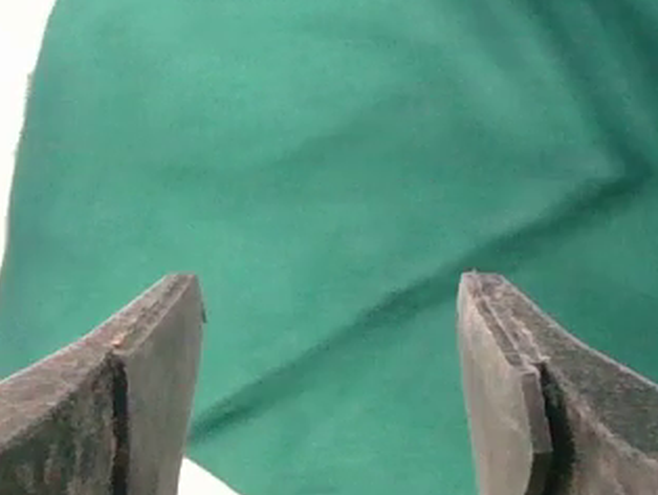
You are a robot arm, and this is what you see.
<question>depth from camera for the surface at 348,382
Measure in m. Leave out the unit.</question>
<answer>0.256</answer>
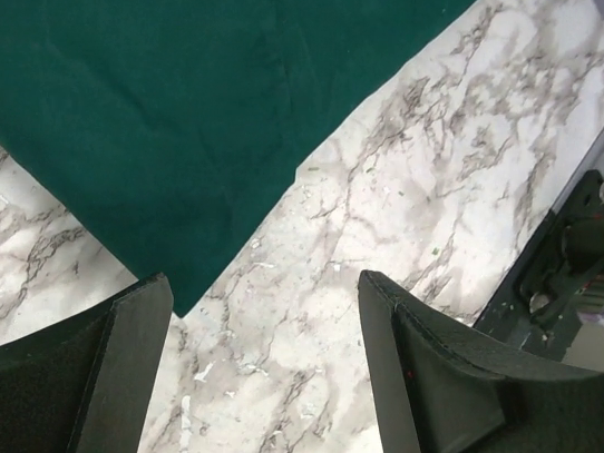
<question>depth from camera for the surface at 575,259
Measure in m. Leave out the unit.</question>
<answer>0.468</answer>
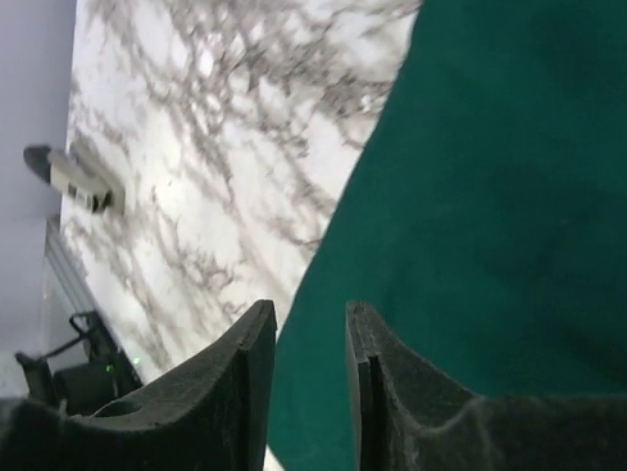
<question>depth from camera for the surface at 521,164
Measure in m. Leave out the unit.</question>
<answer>0.167</answer>
